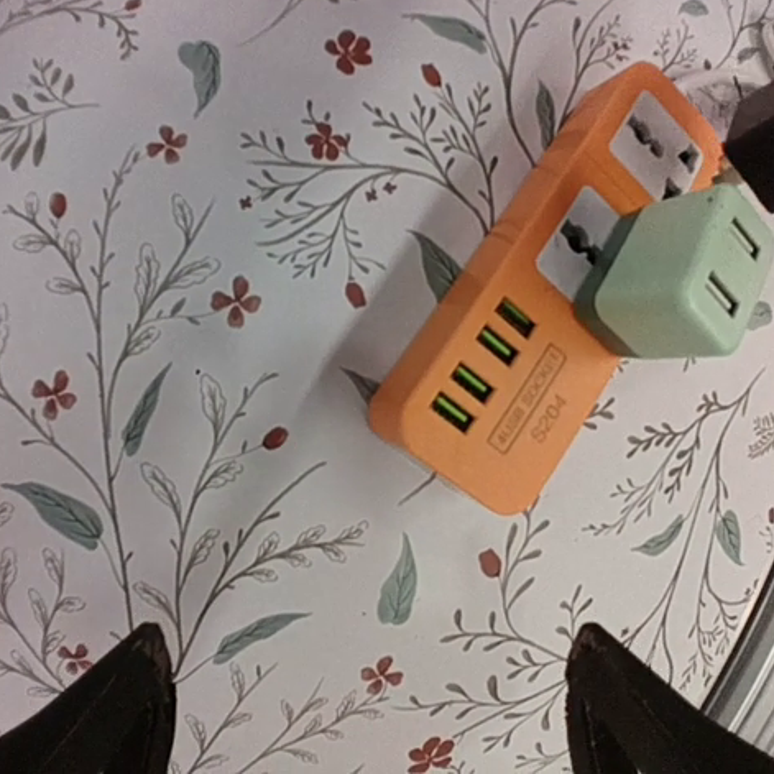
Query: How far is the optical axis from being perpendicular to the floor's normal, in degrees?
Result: Approximately 75°.
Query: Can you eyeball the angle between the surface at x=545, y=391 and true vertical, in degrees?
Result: Approximately 89°.
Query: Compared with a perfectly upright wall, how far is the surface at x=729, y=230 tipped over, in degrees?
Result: Approximately 89°.
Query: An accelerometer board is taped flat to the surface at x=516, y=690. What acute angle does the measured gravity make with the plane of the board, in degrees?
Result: Approximately 90°.
